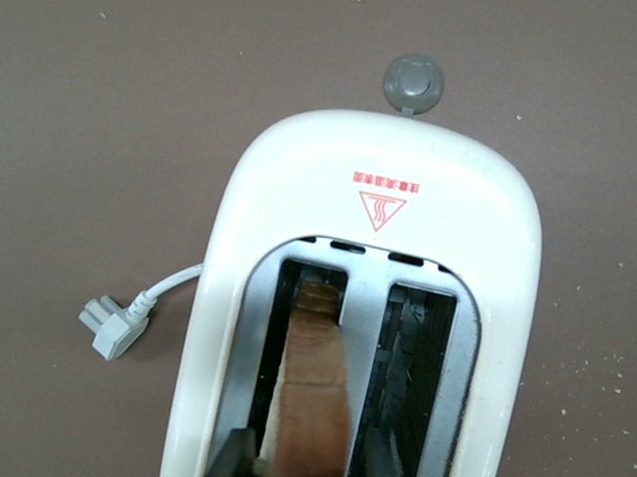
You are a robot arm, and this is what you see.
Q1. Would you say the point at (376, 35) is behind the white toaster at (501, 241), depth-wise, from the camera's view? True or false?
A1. true

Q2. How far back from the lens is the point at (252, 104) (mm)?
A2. 358 mm

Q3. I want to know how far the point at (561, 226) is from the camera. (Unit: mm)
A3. 342 mm

